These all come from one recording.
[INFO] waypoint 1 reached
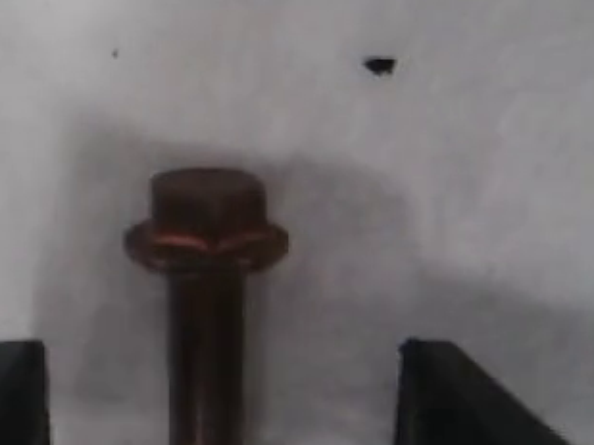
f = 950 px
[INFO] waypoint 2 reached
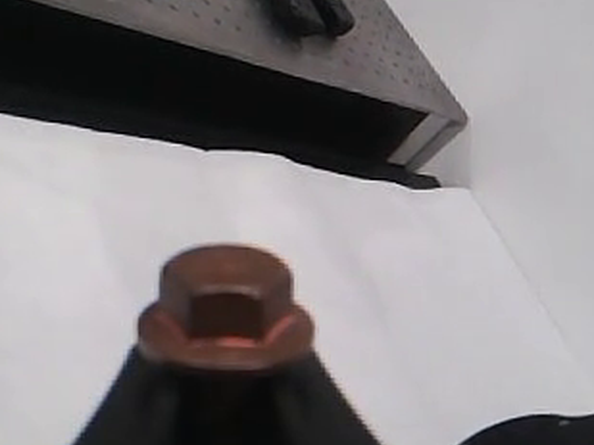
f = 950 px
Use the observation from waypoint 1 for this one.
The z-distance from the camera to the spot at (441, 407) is 10.3 centimeters.
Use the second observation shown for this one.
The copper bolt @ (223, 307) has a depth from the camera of 10.0 centimeters.
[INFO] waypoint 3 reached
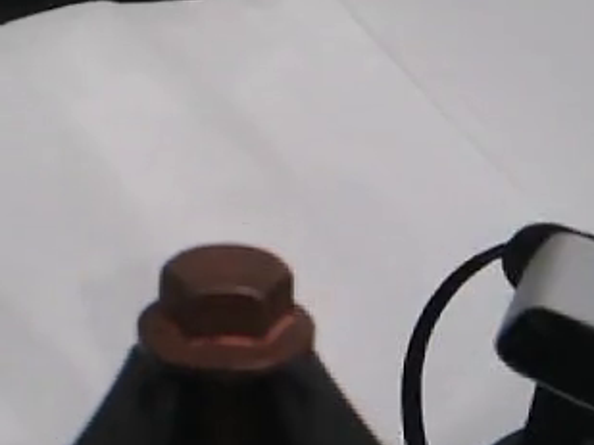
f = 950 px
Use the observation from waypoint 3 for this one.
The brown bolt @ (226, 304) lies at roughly 10.0 centimeters from the camera.
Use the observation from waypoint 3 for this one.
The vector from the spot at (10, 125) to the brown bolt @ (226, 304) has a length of 38.5 centimeters.
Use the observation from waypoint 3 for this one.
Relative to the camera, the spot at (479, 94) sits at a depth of 76.9 centimeters.
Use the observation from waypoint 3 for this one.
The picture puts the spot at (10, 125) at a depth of 45.7 centimeters.
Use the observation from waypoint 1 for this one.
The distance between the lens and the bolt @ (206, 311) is 12.8 centimeters.
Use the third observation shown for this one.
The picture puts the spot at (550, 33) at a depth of 72.7 centimeters.
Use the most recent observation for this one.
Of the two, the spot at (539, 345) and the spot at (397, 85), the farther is the spot at (397, 85).
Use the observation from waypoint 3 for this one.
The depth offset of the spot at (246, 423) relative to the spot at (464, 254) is -59.1 centimeters.
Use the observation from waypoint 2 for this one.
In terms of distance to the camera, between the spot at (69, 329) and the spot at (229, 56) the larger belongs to the spot at (229, 56).
